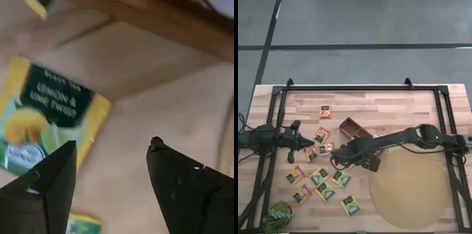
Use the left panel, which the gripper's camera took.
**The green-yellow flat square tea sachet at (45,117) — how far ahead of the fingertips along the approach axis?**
3 centimeters

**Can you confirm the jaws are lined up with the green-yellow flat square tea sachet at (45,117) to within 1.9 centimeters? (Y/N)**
N

